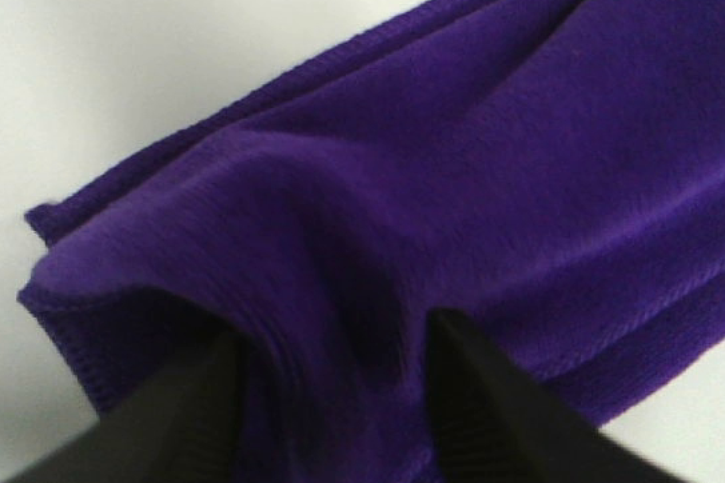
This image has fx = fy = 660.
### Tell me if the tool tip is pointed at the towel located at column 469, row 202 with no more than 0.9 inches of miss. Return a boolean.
False

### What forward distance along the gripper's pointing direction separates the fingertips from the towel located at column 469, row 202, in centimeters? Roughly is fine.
3 centimeters

